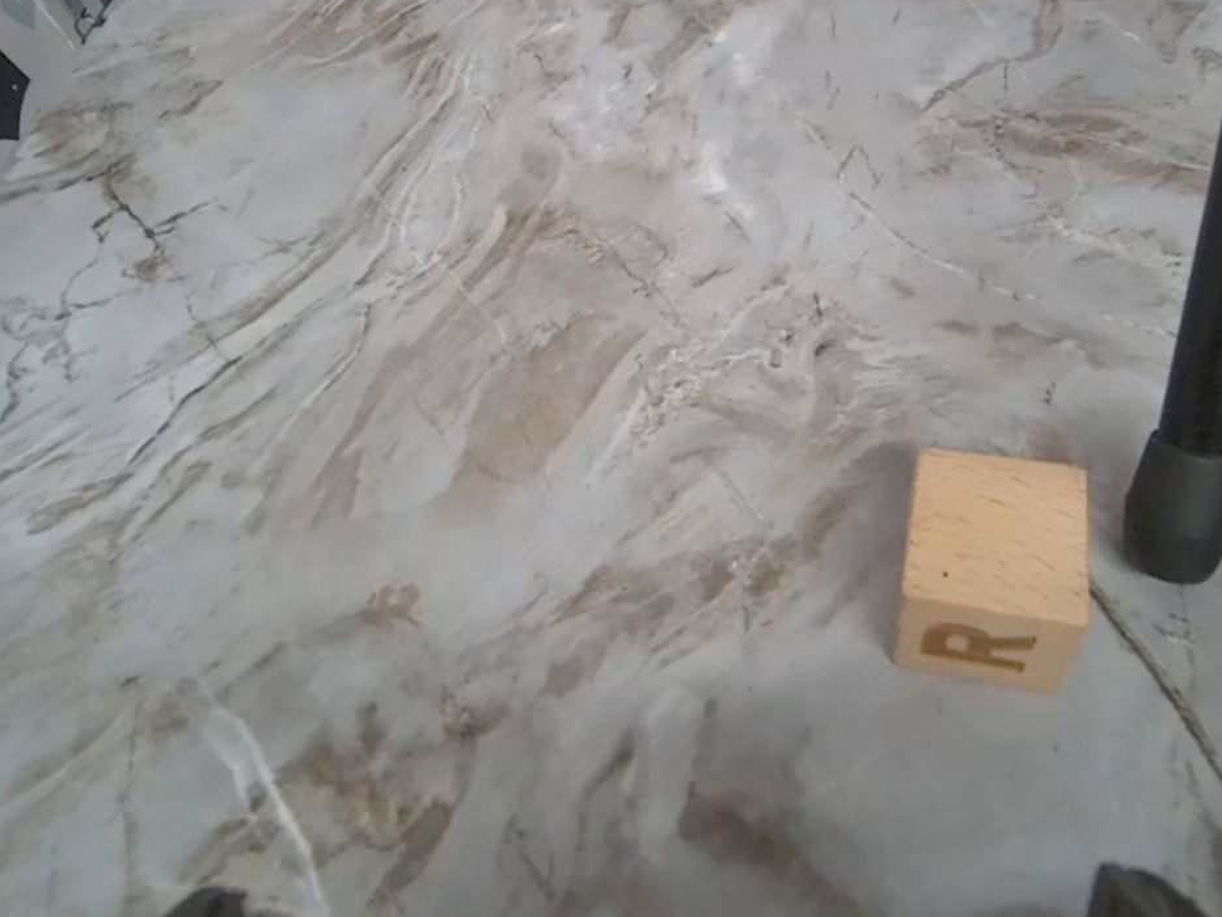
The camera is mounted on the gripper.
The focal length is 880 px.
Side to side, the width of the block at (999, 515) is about 29 mm.
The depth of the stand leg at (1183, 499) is 157 mm.
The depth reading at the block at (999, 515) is 153 mm.
